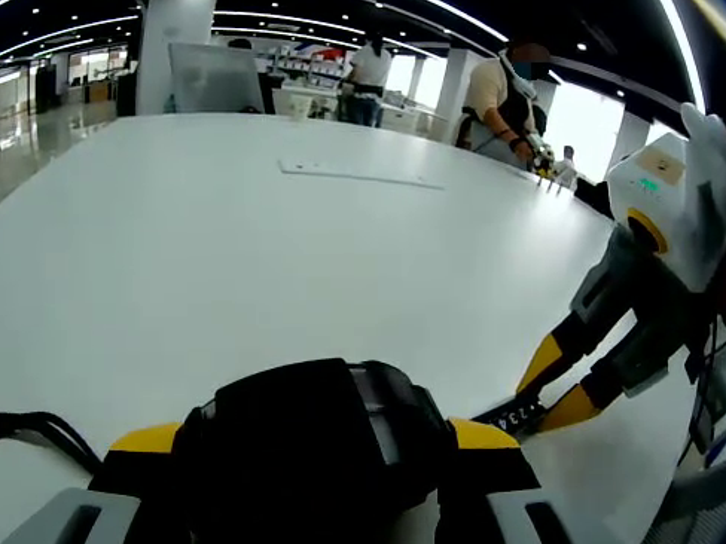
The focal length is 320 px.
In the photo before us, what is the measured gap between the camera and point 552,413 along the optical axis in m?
0.16

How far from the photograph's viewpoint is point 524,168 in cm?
145.6

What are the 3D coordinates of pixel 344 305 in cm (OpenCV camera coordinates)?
(-1.4, 2.5, 23.2)

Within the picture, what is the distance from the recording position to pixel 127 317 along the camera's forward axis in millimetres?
163

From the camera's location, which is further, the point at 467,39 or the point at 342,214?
the point at 467,39

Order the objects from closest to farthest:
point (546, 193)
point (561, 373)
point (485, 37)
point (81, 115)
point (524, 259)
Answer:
point (561, 373), point (524, 259), point (546, 193), point (81, 115), point (485, 37)

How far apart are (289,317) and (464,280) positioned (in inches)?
7.33

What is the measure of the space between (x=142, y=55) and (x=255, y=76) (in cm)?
401.3

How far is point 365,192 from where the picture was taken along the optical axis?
1.461ft

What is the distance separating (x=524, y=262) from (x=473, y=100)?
4.144 ft

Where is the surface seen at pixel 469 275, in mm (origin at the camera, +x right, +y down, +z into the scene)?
(113, 3, 320)

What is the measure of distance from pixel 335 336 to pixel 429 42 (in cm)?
685.9

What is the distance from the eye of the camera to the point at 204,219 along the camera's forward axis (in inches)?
11.20

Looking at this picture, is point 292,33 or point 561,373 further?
point 292,33

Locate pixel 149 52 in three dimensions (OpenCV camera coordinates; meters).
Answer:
(-2.959, -3.295, 2.959)

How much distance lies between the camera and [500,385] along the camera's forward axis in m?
0.20

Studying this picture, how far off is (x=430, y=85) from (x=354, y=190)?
6.24 m

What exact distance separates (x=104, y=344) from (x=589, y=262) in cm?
72.7

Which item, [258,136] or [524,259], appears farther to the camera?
[258,136]

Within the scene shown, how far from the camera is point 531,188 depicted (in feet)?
3.31

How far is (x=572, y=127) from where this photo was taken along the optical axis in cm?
415.4

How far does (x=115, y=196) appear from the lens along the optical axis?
0.28 m

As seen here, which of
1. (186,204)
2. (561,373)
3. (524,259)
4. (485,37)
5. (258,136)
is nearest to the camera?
(561,373)
